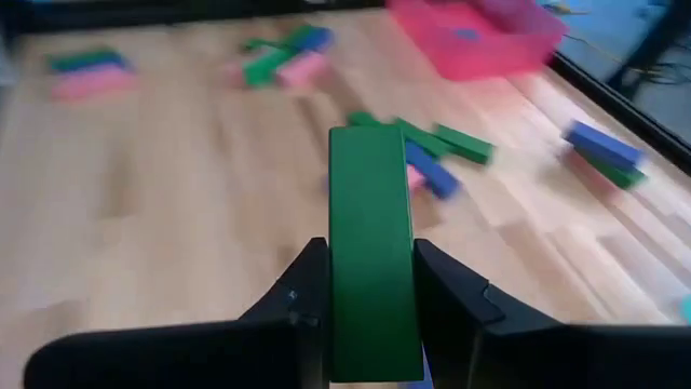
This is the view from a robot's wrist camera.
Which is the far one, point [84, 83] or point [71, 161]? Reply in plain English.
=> Point [84, 83] is further away.
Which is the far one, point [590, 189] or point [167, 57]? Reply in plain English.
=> Point [167, 57] is further away.
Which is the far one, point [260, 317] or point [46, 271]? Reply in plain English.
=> Point [46, 271] is further away.
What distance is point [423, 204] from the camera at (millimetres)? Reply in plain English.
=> The depth is 348 millimeters.
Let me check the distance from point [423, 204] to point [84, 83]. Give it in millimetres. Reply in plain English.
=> Around 408 millimeters.
